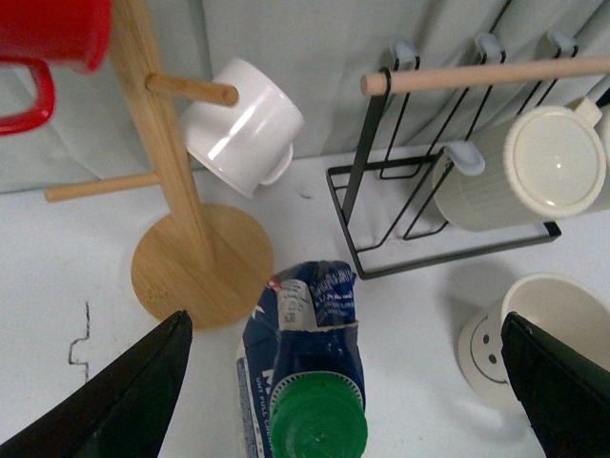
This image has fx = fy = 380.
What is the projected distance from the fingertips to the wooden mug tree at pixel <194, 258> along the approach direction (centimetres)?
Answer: Looks like 18.9 cm.
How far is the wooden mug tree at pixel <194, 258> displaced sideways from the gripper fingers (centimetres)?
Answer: 10.1 cm left, more or less.
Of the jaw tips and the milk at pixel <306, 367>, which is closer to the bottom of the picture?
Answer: The milk at pixel <306, 367> is closer to the bottom edge than the jaw tips.
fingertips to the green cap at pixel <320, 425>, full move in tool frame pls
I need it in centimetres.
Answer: To get to the green cap at pixel <320, 425>: 0.4 cm left, 3.6 cm down and 0.8 cm back.
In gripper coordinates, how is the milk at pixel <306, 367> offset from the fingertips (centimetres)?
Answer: To get to the milk at pixel <306, 367>: 0.8 cm left, 2.5 cm down and 0.4 cm forward.
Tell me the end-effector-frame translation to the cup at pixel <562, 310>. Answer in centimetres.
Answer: The hand-frame displacement from the fingertips to the cup at pixel <562, 310> is 19.5 cm right, 13.2 cm down and 15.1 cm forward.
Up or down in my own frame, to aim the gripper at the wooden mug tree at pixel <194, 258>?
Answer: For pointing at the wooden mug tree at pixel <194, 258>, the required vertical shift in the gripper frame is down.
